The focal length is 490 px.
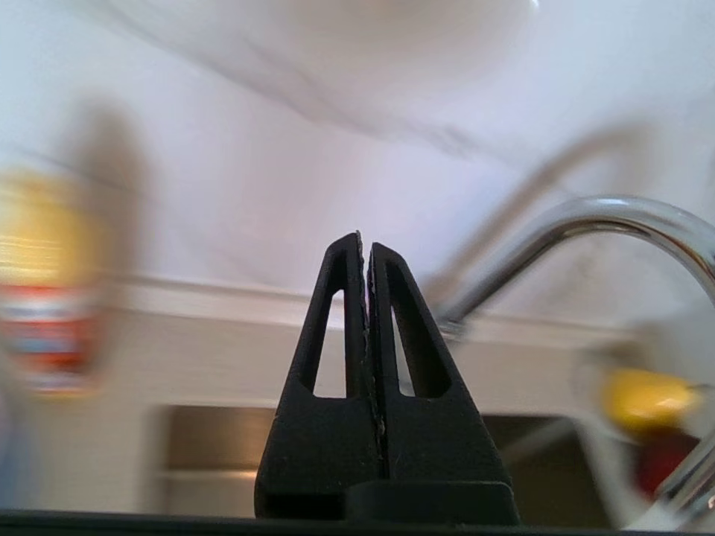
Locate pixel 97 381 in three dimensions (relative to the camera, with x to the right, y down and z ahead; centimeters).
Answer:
(-24.1, 10.5, 42.3)

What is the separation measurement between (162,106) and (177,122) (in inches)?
0.59

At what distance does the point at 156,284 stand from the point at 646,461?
59.5 centimetres

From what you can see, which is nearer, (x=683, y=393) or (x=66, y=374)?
(x=66, y=374)

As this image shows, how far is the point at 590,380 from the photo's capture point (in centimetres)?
68.8

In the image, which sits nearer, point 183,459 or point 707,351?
point 183,459

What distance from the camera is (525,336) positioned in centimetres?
66.5

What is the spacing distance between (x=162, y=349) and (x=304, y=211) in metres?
0.204

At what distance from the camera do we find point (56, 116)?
30.6cm

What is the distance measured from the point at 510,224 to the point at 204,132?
298 millimetres

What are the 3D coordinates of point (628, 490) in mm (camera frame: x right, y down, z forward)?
(320, 265, 596)

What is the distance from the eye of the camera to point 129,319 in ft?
1.543

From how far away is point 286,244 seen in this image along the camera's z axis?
17.68 inches

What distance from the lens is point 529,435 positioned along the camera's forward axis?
60.6cm

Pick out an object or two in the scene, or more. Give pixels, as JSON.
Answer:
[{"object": "tap", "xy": [691, 231]}]

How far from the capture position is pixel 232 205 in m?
0.400

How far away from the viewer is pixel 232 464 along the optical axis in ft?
1.419

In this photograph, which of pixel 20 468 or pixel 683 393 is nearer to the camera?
pixel 20 468
